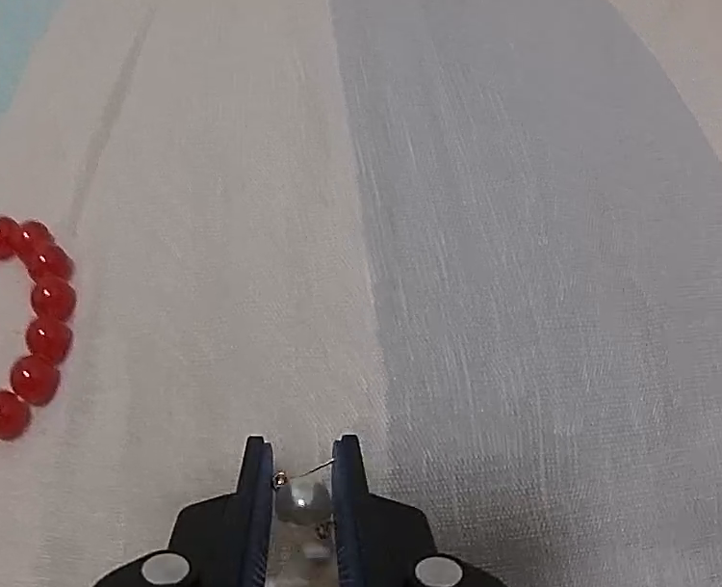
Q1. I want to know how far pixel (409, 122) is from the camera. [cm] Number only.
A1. 20.8

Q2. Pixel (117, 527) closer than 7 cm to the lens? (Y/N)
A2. N

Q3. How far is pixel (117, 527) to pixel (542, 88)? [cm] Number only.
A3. 21.4

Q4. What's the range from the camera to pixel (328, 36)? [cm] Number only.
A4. 24.0

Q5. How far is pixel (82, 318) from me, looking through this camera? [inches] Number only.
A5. 6.5

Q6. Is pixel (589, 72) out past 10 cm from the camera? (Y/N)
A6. Y

